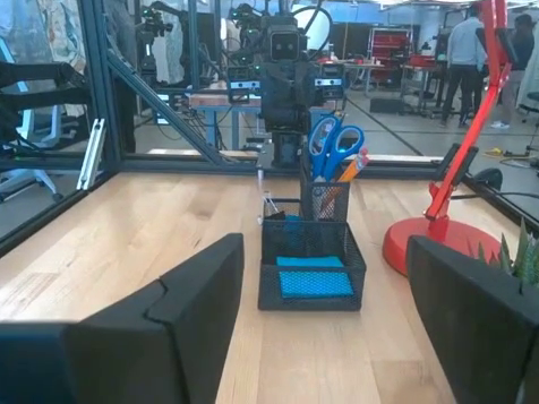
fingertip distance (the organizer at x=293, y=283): 28.5 cm
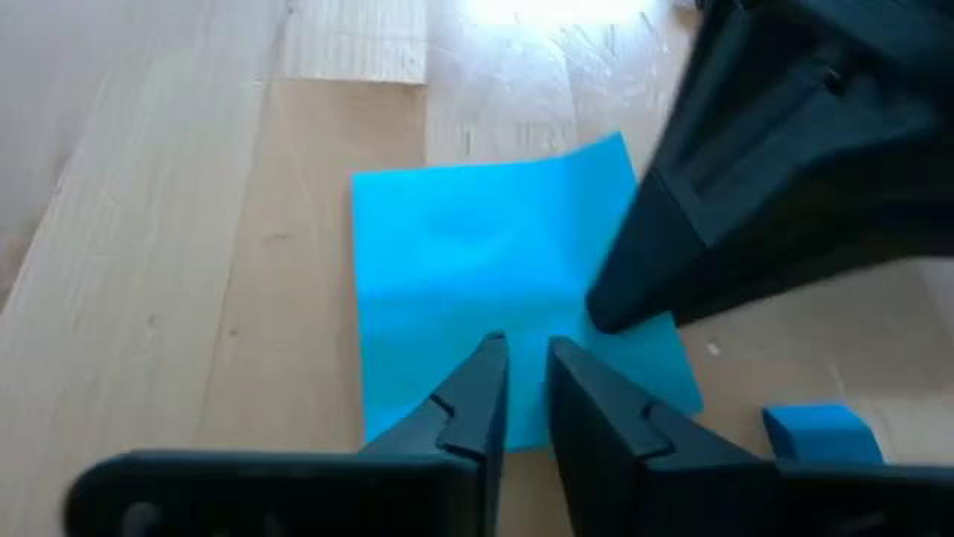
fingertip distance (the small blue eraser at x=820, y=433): 6.3 cm
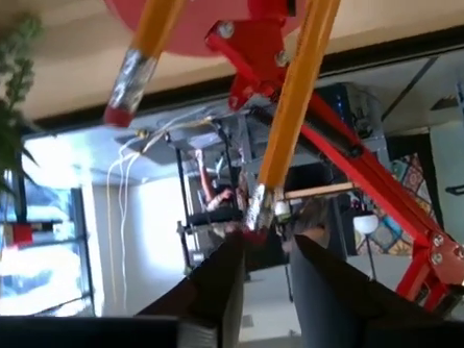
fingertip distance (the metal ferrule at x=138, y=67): 6.6 cm
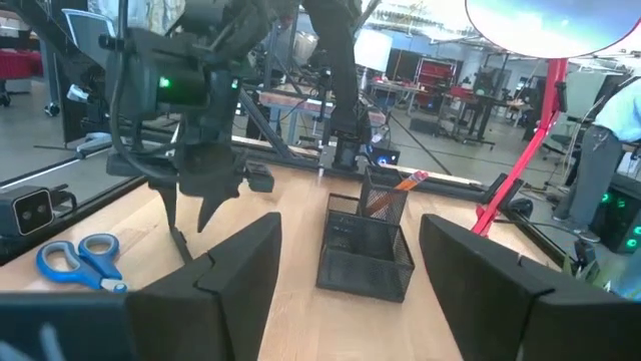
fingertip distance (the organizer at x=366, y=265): 28.9 cm
